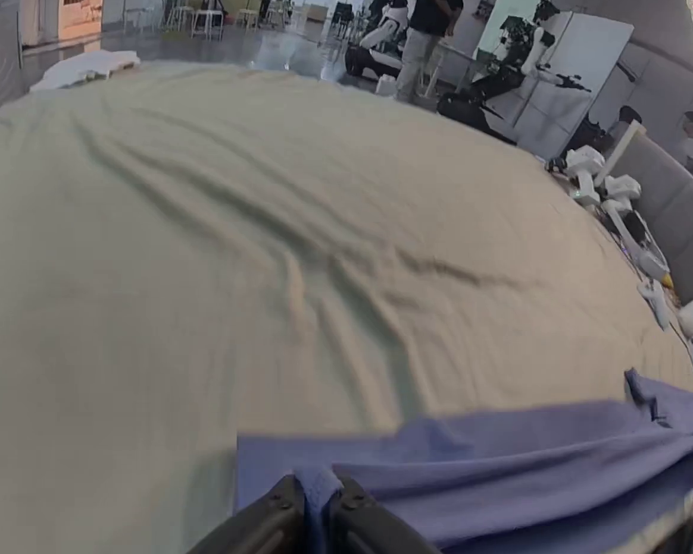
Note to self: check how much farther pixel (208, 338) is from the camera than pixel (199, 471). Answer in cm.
about 6.3 cm
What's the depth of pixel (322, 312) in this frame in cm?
about 26.4 cm
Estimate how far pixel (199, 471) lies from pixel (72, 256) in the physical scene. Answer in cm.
about 21.8 cm
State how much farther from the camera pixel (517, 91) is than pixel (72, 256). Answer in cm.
about 299.0 cm
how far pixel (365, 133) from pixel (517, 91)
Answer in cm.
about 374.1 cm
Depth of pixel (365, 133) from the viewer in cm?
about 60.9 cm
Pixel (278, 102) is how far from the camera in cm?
about 62.2 cm
